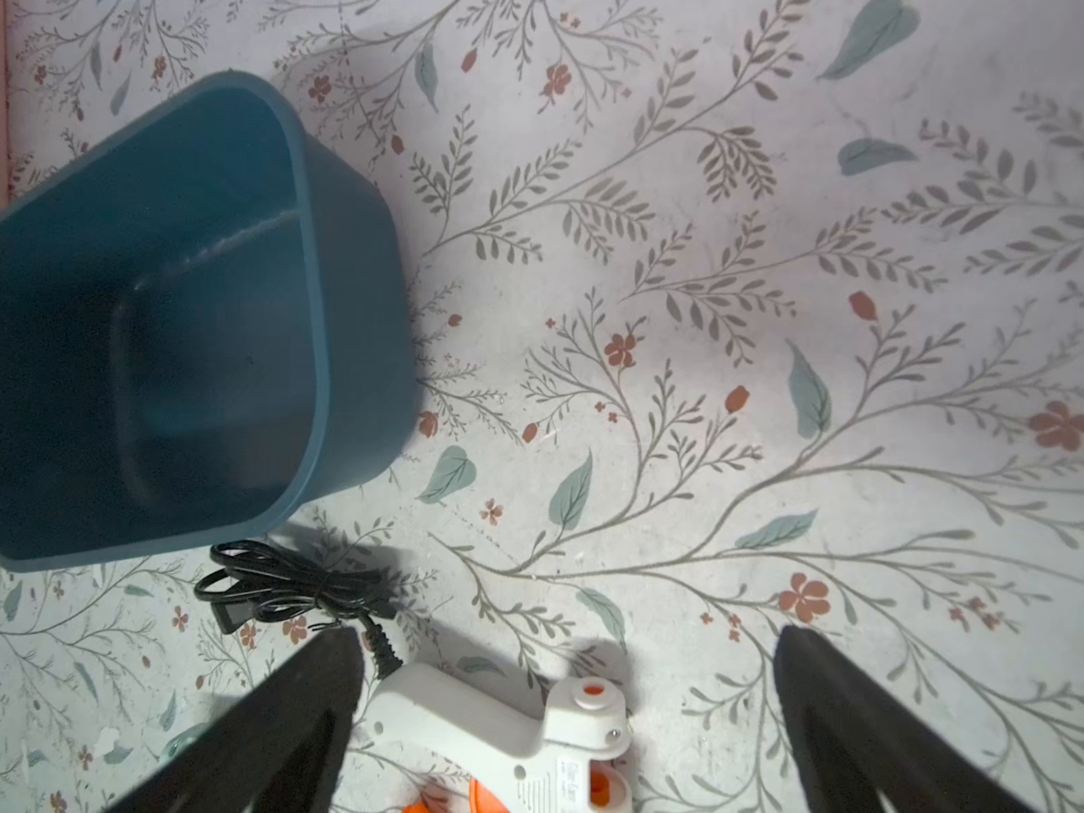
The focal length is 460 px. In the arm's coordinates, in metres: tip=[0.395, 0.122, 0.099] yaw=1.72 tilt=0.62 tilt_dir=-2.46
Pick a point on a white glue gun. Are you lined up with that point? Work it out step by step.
White glue gun: at (529, 757)
Where the gripper would land, going straight down: (648, 550)
Offset right in the picture ≈ -0.041 m
Offset up in the picture ≈ -0.071 m
Picture right, in the arm's axes = (cos(yaw), sin(yaw)) = (cos(1.72), sin(1.72)) = (-0.149, 0.989)
Picture up, in the arm's axes = (-sin(yaw), cos(yaw)) = (-0.989, -0.149)
Move = offset right × picture right + offset up × picture up = -0.041 × (-0.149, 0.989) + (-0.071) × (-0.989, -0.149) = (0.076, -0.030) m
New position = tip + move = (0.395, 0.122) + (0.076, -0.030) = (0.471, 0.092) m
Distance to move = √(0.076² + (-0.030)²) = 0.082 m
Lined up (within 0.02 m)? 0.082 ≥ 0.02, so no
